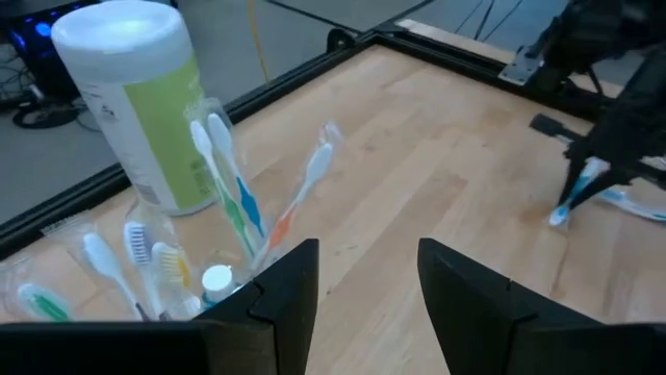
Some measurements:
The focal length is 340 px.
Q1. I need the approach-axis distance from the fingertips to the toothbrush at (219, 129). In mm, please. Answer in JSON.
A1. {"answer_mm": 162}

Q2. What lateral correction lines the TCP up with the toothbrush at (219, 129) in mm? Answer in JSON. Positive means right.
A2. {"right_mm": -100}

